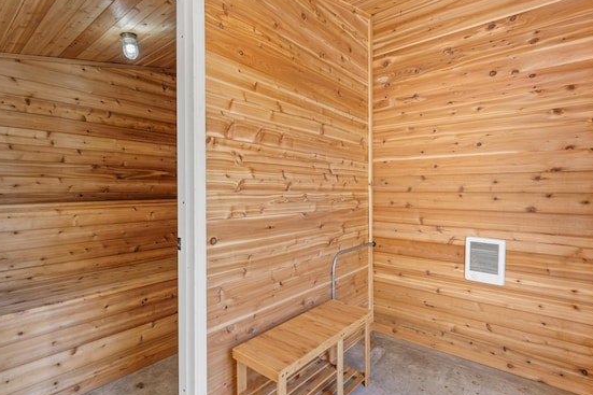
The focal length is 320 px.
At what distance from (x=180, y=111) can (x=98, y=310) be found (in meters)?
1.41

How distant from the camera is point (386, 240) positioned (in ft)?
8.79

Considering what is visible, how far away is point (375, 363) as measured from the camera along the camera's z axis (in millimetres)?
2304

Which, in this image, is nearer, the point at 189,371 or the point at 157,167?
the point at 189,371

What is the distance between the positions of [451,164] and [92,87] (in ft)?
9.53

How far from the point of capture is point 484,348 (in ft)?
7.49

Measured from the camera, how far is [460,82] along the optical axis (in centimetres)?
230

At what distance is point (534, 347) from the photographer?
2126mm

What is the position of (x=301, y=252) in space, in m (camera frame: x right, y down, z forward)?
(0.03, 0.35, 2.03)

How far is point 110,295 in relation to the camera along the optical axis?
1997mm

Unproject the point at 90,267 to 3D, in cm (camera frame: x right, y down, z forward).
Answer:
(-160, 54, 240)

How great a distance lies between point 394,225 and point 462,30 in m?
1.50

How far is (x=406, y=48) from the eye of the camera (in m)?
2.51

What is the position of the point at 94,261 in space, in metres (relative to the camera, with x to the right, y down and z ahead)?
(-1.59, 0.50, 2.43)

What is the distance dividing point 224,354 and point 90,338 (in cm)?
99

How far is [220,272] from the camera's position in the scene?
1530mm

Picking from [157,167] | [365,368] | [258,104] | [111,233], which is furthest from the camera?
[157,167]

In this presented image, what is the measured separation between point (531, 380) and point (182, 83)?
2727 millimetres

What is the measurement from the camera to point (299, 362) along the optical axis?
1.49 metres

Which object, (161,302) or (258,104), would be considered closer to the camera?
(258,104)

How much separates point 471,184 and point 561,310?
91 centimetres

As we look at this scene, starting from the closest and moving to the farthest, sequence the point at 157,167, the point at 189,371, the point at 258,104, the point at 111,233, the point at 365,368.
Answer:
the point at 189,371
the point at 258,104
the point at 365,368
the point at 111,233
the point at 157,167

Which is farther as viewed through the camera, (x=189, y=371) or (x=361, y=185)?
(x=361, y=185)
